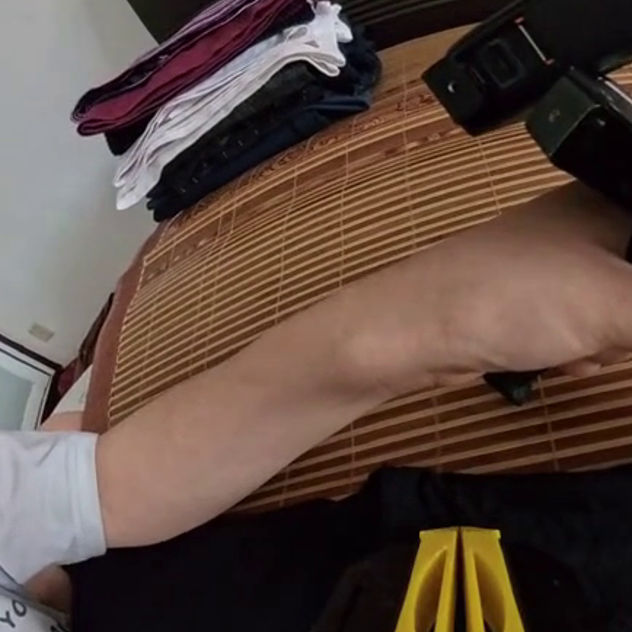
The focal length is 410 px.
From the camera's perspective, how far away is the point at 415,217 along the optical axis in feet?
1.700

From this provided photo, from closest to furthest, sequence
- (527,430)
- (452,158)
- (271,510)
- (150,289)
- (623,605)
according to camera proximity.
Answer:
(623,605) < (527,430) < (271,510) < (452,158) < (150,289)

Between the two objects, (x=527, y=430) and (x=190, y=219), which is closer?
(x=527, y=430)

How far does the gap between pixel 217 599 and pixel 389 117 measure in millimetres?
760

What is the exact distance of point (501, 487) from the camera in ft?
0.905

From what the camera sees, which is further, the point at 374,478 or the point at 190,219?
the point at 190,219

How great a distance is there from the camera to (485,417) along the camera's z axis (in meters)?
0.336

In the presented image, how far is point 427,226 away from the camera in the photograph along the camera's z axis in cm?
49.9

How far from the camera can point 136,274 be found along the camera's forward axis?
36.70 inches

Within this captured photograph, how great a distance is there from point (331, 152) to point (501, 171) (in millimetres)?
328

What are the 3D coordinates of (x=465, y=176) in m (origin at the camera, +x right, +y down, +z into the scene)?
(0.175, -0.189, 0.520)

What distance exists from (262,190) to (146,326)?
0.309m

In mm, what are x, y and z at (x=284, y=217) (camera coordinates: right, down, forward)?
(-53, -154, 679)

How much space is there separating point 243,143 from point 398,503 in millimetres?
781

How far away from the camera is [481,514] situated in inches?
10.62

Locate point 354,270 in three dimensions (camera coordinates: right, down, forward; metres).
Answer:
(0.044, -0.056, 0.518)

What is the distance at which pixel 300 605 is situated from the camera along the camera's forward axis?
12.35 inches

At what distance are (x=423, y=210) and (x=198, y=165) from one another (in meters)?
0.567

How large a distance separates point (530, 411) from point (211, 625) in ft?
1.287

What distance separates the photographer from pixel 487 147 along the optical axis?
1.765 feet

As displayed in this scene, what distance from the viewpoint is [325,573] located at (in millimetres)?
319

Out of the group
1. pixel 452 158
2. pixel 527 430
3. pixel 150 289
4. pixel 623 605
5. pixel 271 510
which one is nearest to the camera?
pixel 623 605
